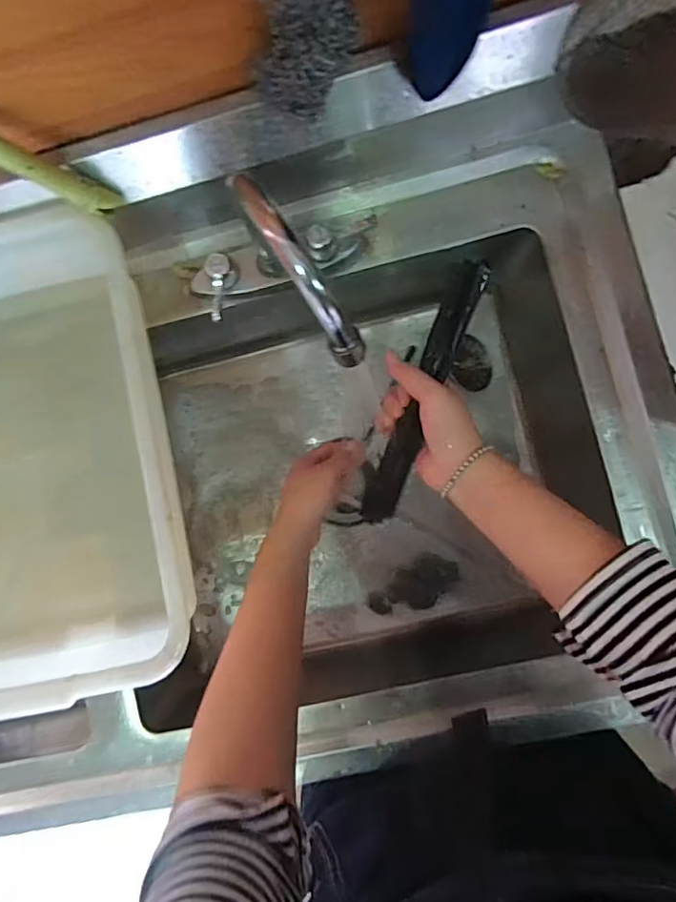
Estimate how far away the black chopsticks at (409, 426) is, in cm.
48.3
